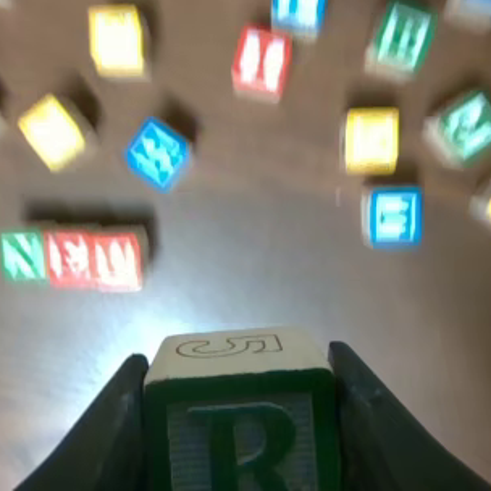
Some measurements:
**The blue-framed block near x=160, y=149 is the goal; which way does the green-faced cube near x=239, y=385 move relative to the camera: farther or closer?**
Farther.

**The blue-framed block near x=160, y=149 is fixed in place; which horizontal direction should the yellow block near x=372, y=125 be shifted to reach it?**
Left.

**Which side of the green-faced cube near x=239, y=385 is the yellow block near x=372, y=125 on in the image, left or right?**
Right.

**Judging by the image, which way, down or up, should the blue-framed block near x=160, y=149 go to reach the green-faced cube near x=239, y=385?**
Down.

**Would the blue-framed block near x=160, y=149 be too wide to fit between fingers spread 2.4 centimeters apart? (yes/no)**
Yes.

